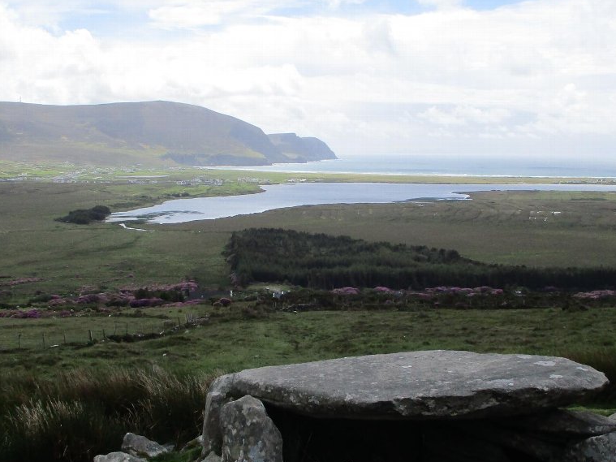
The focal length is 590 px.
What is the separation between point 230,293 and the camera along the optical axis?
33.1 metres

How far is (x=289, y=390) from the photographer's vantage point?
6.55m

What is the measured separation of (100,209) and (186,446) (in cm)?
6363

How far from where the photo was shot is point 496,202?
74211 millimetres

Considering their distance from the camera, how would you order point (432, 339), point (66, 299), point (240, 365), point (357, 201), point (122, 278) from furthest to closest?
point (357, 201) > point (122, 278) > point (66, 299) > point (432, 339) > point (240, 365)

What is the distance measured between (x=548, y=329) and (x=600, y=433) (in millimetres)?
15042

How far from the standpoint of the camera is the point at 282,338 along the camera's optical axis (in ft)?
63.6

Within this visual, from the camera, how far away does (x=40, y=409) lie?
25.6 feet

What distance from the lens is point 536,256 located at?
138 ft

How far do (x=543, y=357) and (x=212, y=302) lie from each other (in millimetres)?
23915

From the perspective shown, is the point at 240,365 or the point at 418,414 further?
the point at 240,365

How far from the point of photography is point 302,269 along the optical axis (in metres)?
39.8

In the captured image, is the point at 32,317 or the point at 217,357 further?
the point at 32,317

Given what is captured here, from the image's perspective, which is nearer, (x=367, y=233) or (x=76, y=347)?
(x=76, y=347)

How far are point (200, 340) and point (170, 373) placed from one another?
8.49 m

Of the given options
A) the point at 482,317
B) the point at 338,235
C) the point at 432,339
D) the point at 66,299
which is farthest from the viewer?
the point at 338,235

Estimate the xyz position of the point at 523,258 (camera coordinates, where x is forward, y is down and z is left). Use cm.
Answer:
(4159, 199, -1539)

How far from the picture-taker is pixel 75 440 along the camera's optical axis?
751cm

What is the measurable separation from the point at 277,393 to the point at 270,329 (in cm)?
1469

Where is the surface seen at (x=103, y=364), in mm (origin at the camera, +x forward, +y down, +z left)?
(15323, 3426, 5197)

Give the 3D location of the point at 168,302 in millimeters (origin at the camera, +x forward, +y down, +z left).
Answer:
(30914, 3708, 7171)

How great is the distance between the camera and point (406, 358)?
7.67 meters

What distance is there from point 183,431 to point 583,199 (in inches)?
3083
